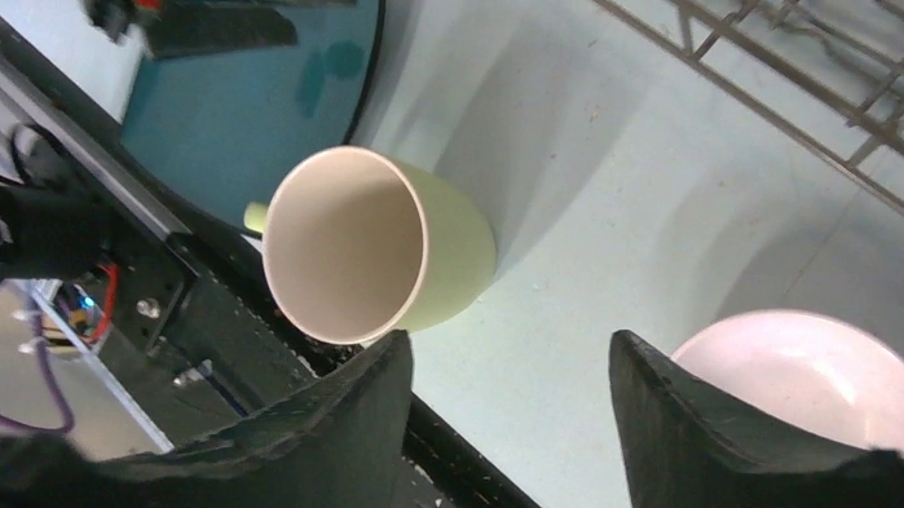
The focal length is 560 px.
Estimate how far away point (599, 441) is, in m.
0.294
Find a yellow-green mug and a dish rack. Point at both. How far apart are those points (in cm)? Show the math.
Yellow-green mug: pixel (378, 239), depth ≈ 28.5 cm
Dish rack: pixel (774, 9), depth ≈ 26.4 cm
Gap across the image ≈ 22.2 cm
Depth gap = 28.5 - 26.4 = 2.1 cm
Straight-line distance = √(gap across the image² + depth gap²) = √(22.2² + 2.1²) = 22.3 cm
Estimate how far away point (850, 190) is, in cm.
25.4
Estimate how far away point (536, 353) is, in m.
0.306
